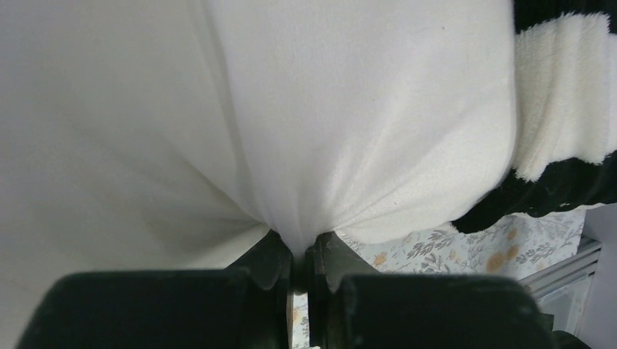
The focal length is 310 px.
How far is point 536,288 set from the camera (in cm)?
59.4

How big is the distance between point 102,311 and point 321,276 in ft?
0.161

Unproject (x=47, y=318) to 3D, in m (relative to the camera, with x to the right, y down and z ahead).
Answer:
(-0.026, 0.014, 0.031)

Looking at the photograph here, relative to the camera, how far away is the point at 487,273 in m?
0.522

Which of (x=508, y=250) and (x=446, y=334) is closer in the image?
(x=446, y=334)

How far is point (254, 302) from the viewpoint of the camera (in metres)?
0.042

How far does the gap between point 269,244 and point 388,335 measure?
71 millimetres

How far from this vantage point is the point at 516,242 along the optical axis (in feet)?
1.732

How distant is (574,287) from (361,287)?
857mm

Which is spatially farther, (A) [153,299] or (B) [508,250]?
(B) [508,250]

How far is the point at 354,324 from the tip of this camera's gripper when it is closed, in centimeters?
11.9

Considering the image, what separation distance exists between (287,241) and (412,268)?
401mm

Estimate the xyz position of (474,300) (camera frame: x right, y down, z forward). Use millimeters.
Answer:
(17, 13, 32)

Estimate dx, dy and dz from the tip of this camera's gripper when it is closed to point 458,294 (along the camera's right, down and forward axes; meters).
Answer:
(0.018, -0.007, -0.117)

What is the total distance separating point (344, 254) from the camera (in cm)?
8.9

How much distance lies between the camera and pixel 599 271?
2.164ft

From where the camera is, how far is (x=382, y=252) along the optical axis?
1.375ft

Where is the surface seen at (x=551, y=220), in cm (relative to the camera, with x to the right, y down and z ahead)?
(42.8, 7.6, 54.7)

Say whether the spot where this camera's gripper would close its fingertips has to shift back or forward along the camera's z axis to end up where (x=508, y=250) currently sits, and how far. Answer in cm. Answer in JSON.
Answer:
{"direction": "forward", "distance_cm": 37.6}

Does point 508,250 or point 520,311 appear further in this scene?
point 508,250

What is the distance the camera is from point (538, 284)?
23.37 inches

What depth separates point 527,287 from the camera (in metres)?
0.582

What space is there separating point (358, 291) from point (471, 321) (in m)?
0.011
